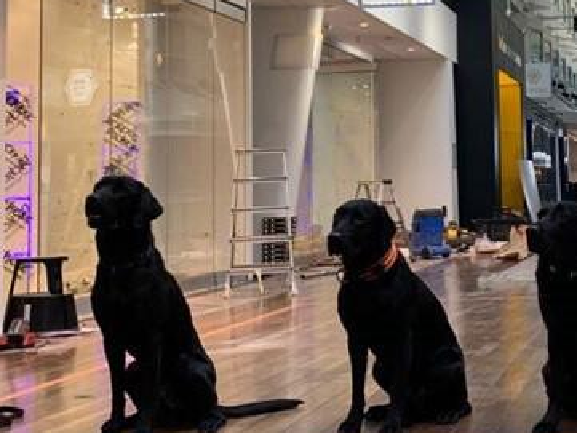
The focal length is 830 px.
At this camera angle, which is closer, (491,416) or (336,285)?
(491,416)

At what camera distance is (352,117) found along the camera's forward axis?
48.5 feet

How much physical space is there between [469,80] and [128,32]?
8.12 meters

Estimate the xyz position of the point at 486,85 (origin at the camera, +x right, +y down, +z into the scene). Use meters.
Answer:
(3.62, -2.43, 14.94)

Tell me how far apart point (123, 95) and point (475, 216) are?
8.14m

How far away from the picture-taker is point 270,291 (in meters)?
8.51

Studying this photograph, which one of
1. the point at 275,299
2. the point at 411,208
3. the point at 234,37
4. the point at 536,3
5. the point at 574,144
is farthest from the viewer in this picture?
the point at 574,144

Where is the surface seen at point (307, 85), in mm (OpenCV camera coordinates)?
(262, -1660, 10708)

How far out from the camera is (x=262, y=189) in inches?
402

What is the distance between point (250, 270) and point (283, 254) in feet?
2.24

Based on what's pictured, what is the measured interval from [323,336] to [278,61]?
597 centimetres

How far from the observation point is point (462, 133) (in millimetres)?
14984

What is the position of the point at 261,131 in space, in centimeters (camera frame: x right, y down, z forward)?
(-31, -108, 1088)

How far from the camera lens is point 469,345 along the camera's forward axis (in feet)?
15.4

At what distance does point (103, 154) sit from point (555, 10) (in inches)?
787

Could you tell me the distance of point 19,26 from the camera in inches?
311

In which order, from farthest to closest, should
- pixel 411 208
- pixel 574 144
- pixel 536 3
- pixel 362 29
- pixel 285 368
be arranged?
1. pixel 574 144
2. pixel 536 3
3. pixel 411 208
4. pixel 362 29
5. pixel 285 368

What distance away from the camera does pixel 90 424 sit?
3536 millimetres

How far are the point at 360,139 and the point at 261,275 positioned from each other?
6186 millimetres

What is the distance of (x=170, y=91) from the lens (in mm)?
8996

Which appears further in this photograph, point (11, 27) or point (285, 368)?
point (11, 27)

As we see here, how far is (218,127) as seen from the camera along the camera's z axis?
9529 mm

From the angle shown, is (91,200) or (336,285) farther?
(336,285)
